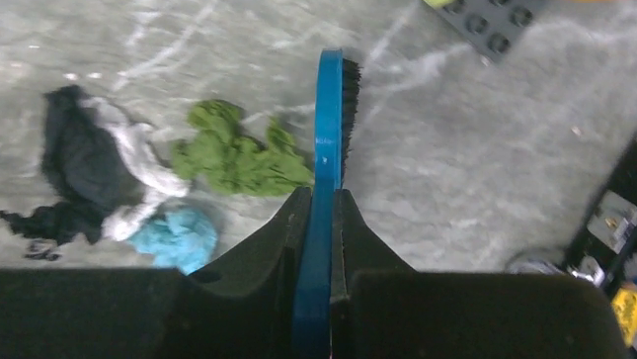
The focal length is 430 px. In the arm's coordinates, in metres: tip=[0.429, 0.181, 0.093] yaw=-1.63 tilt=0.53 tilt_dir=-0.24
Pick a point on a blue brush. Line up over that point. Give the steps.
Blue brush: pixel (311, 333)
Going straight down, the gripper lands at: (322, 197)
Offset right in the image ≈ -0.006 m
Offset up in the image ≈ 0.002 m
Image right, in the arm's axes = (cos(yaw), sin(yaw)) = (cos(-1.63), sin(-1.63)) = (-0.059, -0.998)
Image up, in the arm's axes = (-sin(yaw), cos(yaw)) = (0.998, -0.059)
Move = offset right × image right + offset up × image up = -0.006 × (-0.059, -0.998) + 0.002 × (0.998, -0.059) = (0.002, 0.006) m
Goal = tip + move = (0.429, 0.181) + (0.002, 0.006) = (0.431, 0.187) m
Distance to move = √(0.002² + 0.006²) = 0.006 m
Lined up to begin with (within 0.02 m)? 0.006 < 0.02, so yes
